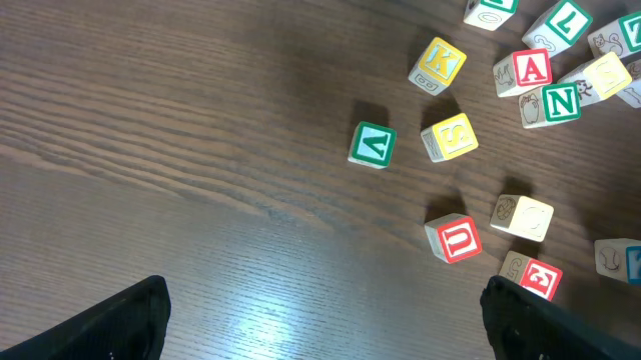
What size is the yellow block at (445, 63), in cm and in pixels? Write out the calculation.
Actual size ≈ 3.1 cm
Edge pixels: (426, 51), (458, 71)
Size in pixels = sqrt((458 - 426)^2 + (71 - 51)^2) = 38 px
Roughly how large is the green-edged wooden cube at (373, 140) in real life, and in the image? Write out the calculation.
Actual size ≈ 3.2 cm
Edge pixels: (367, 165), (377, 125)
Size in pixels = sqrt((377 - 367)^2 + (165 - 125)^2) = 41 px
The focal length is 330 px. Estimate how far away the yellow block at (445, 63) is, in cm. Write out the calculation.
Distance = focal length * actual size / size in pixels = 330 * 3.1 / 38 = 26.9 cm
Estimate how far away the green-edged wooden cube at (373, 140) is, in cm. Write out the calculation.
Distance = focal length * actual size / size in pixels = 330 * 3.2 / 41 = 25.8 cm
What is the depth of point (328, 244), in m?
0.285
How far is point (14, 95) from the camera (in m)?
0.283
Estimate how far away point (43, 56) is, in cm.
28.4
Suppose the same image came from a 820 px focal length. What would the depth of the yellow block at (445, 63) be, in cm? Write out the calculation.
Distance = focal length * actual size / size in pixels = 820 * 3.1 / 38 = 66.9 cm
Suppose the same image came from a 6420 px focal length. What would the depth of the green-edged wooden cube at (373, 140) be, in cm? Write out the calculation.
Distance = focal length * actual size / size in pixels = 6420 * 3.2 / 41 = 501.1 cm
